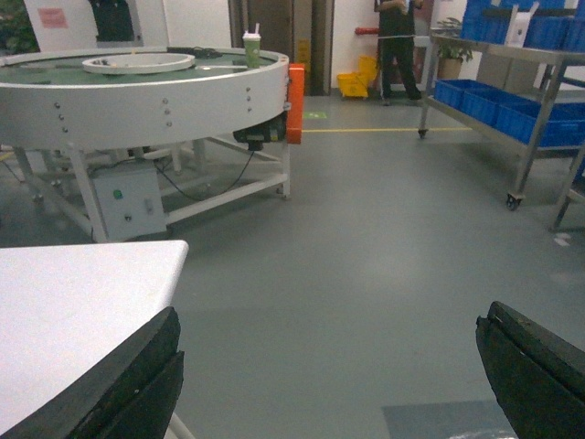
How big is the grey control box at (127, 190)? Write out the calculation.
Actual size: about 33.2 cm
Edges: (121, 164), (137, 235)
Size in pixels = sqrt((137 - 121)^2 + (235 - 164)^2) = 73 px
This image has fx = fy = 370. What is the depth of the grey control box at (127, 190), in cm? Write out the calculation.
Distance = focal length * actual size / size in pixels = 370 * 33.2 / 73 = 168.3 cm
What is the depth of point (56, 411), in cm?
6.5
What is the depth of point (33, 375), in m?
0.38
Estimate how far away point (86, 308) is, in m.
0.47
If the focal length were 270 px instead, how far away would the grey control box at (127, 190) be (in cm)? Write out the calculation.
Distance = focal length * actual size / size in pixels = 270 * 33.2 / 73 = 122.8 cm
